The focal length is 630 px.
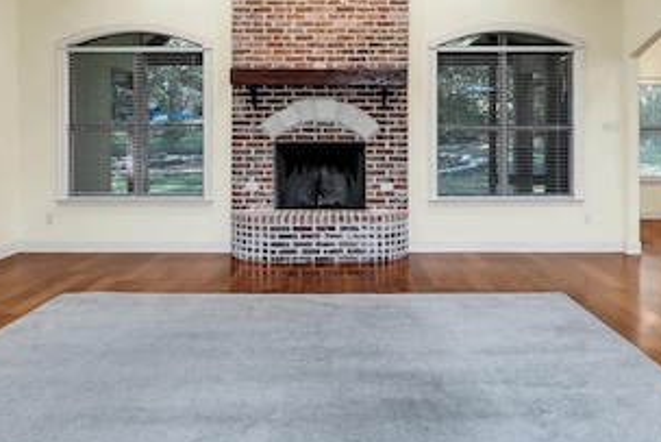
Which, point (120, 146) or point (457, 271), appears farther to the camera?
point (120, 146)

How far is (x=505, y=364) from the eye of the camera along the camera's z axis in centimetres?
346

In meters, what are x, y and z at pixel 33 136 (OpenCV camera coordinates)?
(-3.05, -0.92, 6.70)

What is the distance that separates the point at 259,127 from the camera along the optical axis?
645 cm

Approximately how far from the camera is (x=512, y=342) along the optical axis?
3.79 meters

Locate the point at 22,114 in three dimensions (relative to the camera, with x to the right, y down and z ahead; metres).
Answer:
(-3.17, -1.14, 6.68)

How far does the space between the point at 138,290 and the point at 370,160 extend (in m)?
2.56

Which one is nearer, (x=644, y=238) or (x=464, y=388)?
(x=464, y=388)

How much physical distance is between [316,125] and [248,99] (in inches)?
29.2

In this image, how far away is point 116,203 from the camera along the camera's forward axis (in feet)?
22.1

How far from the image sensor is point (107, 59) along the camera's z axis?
21.7ft

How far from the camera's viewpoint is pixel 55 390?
10.8 ft

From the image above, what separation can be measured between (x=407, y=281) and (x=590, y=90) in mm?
2939

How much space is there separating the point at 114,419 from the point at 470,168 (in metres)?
4.58

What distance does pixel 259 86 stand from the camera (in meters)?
6.31

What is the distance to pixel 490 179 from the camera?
6.59 m

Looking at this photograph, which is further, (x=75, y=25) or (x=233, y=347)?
(x=75, y=25)

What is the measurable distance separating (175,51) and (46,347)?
3608 mm

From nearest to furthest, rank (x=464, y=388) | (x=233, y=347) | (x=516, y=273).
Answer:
(x=464, y=388)
(x=233, y=347)
(x=516, y=273)

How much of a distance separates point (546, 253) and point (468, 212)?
889 millimetres

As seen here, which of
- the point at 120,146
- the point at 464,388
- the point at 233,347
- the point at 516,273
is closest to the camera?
the point at 464,388

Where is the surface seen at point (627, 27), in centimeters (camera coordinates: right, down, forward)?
(309, -201, 611)

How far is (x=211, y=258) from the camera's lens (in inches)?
255
